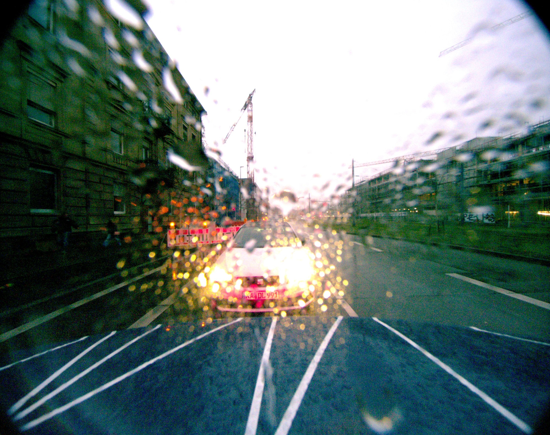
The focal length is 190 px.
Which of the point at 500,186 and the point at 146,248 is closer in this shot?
the point at 146,248

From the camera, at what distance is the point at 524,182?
132ft

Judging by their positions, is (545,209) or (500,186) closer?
(545,209)

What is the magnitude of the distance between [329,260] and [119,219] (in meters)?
12.2

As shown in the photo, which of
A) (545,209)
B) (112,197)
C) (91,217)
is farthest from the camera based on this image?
(545,209)

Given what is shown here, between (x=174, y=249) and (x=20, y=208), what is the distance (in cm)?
552

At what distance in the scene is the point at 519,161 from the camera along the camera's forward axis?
37.1m

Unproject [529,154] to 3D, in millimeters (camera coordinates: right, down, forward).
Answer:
(46525, -12034, 35503)

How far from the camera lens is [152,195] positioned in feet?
49.7

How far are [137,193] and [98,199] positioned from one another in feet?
9.55

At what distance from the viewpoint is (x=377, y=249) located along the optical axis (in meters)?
9.07

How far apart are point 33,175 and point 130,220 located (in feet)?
16.3

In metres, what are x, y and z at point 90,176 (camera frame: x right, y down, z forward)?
(-9.35, -2.14, 9.70)

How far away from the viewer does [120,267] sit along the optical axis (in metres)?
6.87

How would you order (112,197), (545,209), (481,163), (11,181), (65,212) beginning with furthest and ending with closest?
(481,163) → (545,209) → (112,197) → (65,212) → (11,181)

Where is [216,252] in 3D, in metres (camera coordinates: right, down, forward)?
(-3.47, 1.86, 11.17)

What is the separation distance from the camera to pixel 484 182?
4323 cm

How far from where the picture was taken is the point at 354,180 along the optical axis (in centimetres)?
2741

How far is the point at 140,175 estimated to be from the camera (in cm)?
1266

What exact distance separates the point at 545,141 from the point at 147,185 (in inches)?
2606

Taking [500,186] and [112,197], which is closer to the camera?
[112,197]

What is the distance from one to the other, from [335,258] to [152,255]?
8.15 m

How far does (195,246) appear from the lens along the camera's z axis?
10.7m
